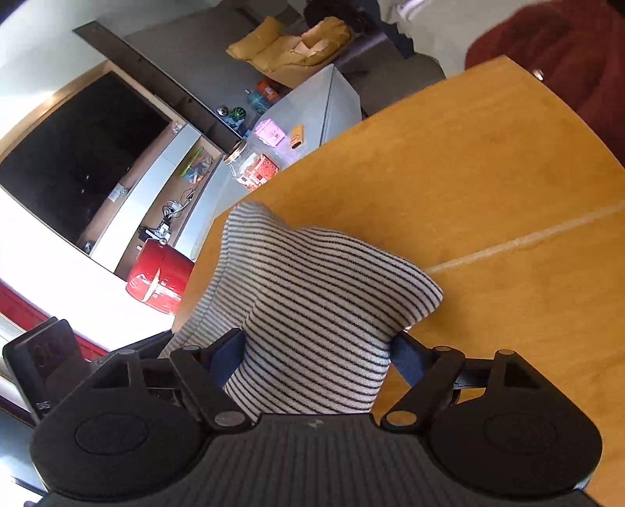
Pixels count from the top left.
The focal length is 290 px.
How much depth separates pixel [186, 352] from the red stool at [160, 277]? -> The red stool at [160, 277] is 0.86 meters farther back.
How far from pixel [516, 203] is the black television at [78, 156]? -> About 2.59 meters, straight-line.
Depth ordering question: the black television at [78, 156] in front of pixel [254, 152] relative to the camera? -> no
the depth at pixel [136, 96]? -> 2.08 meters.
